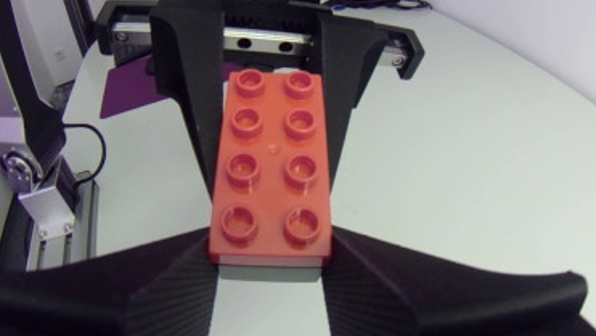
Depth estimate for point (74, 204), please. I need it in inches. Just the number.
15.8

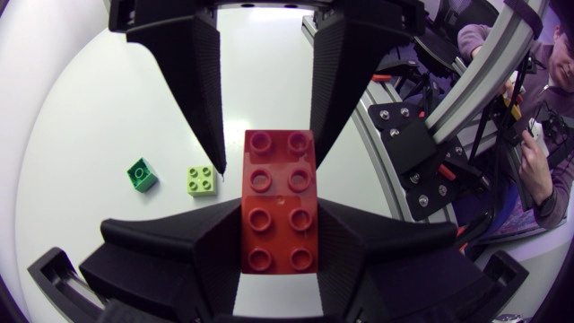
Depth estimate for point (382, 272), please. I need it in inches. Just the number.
1.3

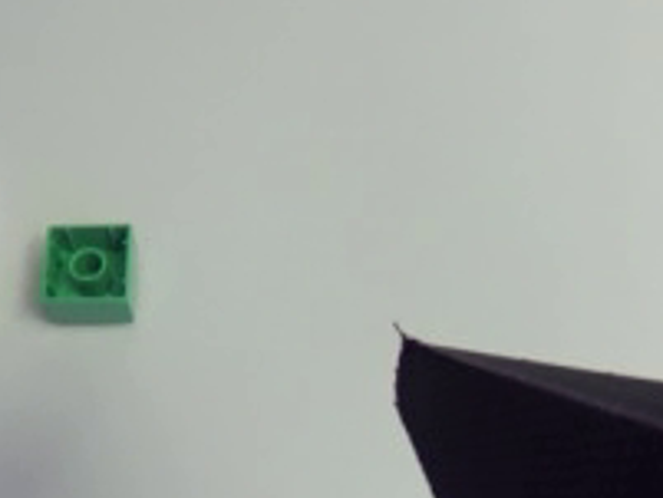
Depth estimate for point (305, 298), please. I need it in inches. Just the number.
11.0

